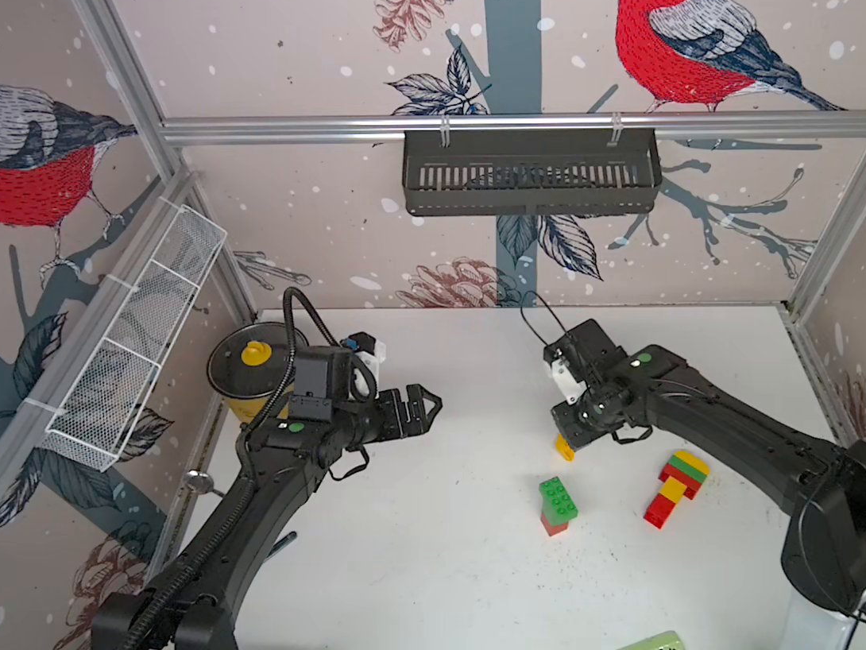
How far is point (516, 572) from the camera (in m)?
0.881
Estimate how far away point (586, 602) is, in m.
0.856
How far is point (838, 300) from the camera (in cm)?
117.8
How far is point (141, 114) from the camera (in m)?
0.902
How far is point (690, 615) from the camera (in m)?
0.840
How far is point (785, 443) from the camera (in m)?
0.525
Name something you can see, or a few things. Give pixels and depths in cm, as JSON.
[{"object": "yellow square lego brick", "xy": [672, 488], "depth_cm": 94.8}, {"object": "red long lego brick", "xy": [691, 485], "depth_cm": 93.9}, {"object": "green long lego brick", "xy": [697, 474], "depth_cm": 95.5}, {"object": "green square lego brick", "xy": [556, 515], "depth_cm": 84.7}, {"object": "white wire mesh basket", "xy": [138, 323], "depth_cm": 91.9}, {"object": "black hanging wire basket", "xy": [502, 171], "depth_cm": 108.0}]
